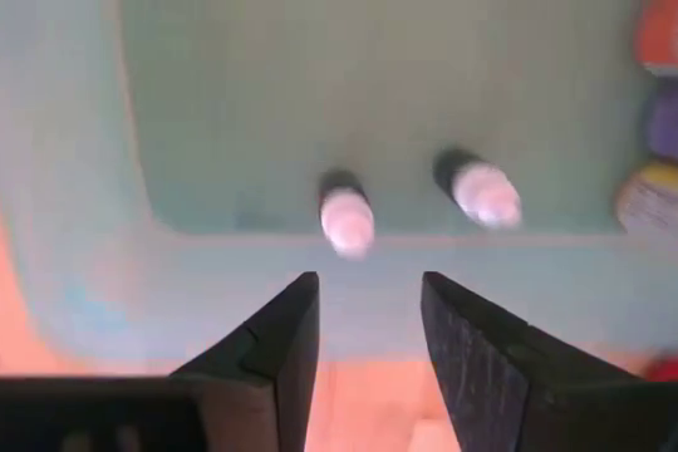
- Find: distance between gripper tips and the white cap located at (347, 215).
[1] 5.5 centimetres
[2] 2.9 centimetres
[3] 10.8 centimetres
- 2
